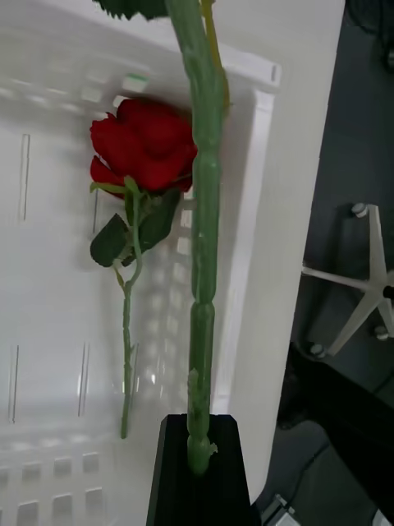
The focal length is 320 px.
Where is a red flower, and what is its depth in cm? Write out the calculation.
Position in the image: (144, 152)
Opposite edges: (136, 183), (150, 100)
Apparent size = sqrt((150 - 136)**2 + (183 - 100)**2) = 84 px
Physical size ~ 6.2 cm
Depth = focal length * physical size / apparent size = 320 * 6.2 / 84 = 23.6 cm
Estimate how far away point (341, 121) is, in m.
1.367
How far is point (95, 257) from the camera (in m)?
0.267
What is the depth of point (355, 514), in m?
1.826
